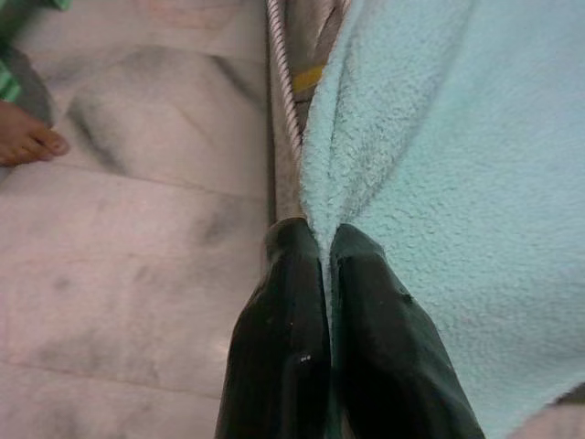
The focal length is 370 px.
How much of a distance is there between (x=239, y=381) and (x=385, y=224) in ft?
0.193

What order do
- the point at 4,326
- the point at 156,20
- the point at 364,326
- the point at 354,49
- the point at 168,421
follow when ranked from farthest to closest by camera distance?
the point at 156,20 → the point at 4,326 → the point at 168,421 → the point at 354,49 → the point at 364,326

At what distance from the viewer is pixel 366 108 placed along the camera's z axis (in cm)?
9.5

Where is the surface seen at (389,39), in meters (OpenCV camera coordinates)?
(0.025, -0.049, 0.100)

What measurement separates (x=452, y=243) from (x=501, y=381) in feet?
0.131

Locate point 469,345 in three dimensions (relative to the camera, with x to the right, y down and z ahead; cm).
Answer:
(4.7, 3.4, 10.0)

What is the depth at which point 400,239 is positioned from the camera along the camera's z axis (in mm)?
101

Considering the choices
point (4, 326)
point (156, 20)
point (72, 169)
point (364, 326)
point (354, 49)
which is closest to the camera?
point (364, 326)

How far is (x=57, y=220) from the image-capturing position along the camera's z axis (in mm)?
581

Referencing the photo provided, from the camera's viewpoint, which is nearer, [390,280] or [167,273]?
[390,280]

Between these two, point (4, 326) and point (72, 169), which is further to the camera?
point (72, 169)

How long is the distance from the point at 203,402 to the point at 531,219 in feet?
1.547

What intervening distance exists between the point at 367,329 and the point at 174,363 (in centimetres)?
49.6

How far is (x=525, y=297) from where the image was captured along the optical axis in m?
0.102

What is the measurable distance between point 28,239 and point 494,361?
0.663 m

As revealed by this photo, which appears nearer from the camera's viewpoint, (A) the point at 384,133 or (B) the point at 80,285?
(A) the point at 384,133

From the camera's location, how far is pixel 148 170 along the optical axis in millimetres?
630

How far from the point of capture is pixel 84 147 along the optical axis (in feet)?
2.102

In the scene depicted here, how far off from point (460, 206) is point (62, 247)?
613mm

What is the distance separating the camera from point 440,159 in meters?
0.108

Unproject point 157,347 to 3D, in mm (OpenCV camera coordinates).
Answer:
(-189, 174, 500)

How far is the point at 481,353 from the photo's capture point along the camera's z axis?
10.1 cm

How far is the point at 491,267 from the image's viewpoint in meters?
0.103
